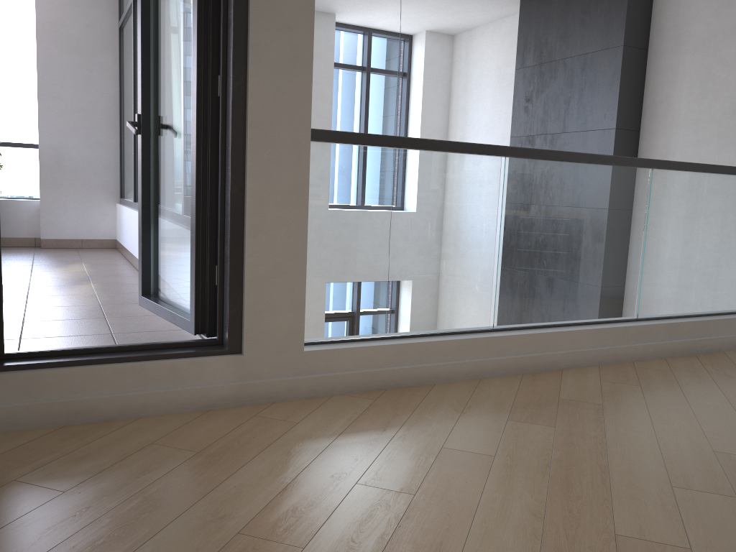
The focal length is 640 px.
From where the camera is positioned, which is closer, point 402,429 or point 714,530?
point 714,530

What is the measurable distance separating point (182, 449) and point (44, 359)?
2.05 feet

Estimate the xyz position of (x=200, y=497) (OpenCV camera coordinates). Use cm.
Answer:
(-46, 61, 176)

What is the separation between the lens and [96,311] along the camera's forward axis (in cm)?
369

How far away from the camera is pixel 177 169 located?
280 centimetres

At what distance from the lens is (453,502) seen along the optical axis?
1802 mm

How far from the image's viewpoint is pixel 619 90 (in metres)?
5.78

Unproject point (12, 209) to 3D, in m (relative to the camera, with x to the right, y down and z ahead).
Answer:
(-3.76, -0.70, 6.74)

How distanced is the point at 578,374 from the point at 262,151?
74.7 inches

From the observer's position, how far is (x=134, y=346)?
2.41m

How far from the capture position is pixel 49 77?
6.59 m

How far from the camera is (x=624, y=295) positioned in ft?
11.6

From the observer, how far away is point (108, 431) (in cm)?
219

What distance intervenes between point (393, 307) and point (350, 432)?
0.75 m

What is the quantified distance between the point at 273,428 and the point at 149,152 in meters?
1.55

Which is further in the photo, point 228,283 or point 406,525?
point 228,283

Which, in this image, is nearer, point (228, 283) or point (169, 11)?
point (228, 283)

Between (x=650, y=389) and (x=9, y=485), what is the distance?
2.61 meters

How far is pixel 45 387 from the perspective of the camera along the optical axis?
2194 mm

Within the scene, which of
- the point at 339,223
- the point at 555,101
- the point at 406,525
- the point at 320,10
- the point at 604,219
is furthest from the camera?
the point at 320,10

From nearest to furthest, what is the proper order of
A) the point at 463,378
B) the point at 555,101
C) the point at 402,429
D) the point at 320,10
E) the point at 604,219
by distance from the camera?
the point at 402,429, the point at 463,378, the point at 604,219, the point at 555,101, the point at 320,10

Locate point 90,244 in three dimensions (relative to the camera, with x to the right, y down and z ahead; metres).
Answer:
(-3.04, -0.34, 6.99)

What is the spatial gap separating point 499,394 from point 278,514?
1374 mm
